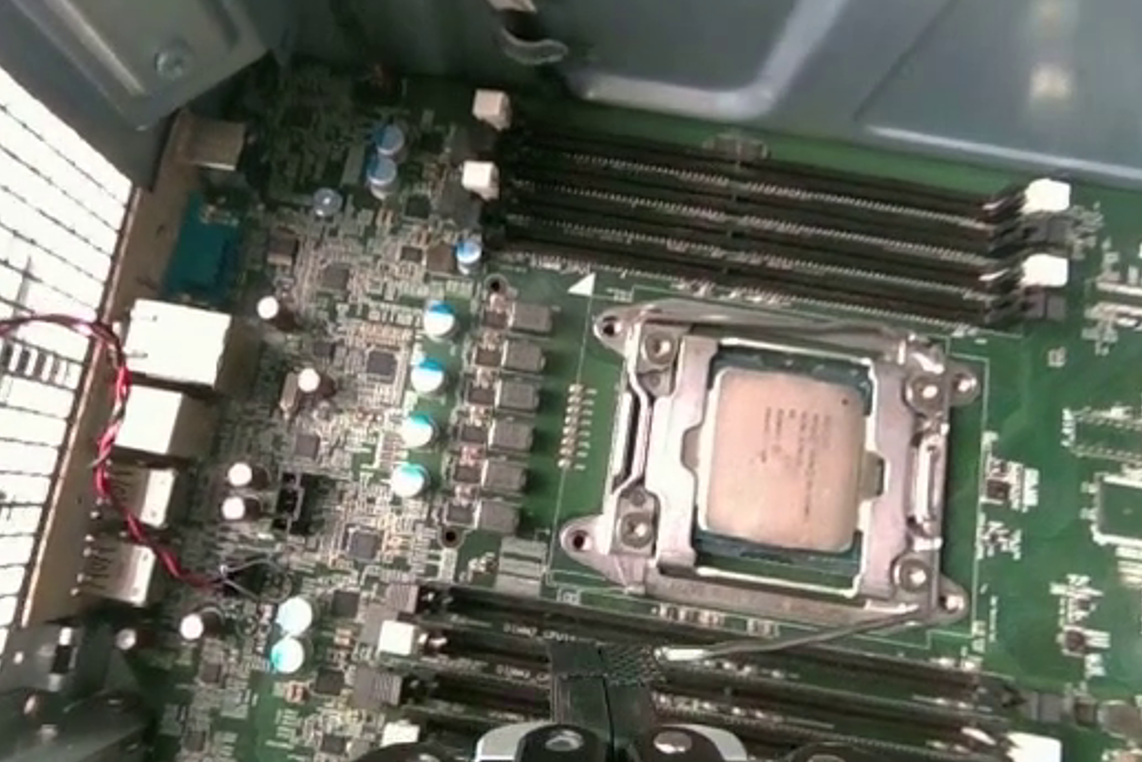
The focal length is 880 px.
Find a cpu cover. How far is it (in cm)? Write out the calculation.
Location: (650, 436)
Opposite edges: (614, 441), (942, 488)
Size in the image = sqrt((942 - 614)**2 + (488 - 441)**2) = 331 px
True size ~ 8.4 cm
Depth = focal length * true size / size in the image = 880 * 8.4 / 331 = 22.3 cm
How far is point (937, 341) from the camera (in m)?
0.234
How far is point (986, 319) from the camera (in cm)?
23.1
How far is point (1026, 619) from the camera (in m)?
0.218
